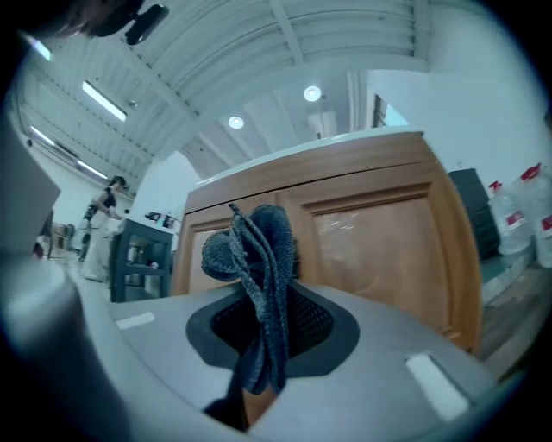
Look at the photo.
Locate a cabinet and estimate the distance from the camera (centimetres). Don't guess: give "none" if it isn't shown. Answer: 372,224, 14.5 cm
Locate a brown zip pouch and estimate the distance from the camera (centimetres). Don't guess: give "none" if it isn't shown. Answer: none
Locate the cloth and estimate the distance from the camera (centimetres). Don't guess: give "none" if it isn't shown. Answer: 256,260, 9.5 cm
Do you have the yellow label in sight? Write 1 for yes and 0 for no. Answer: 0
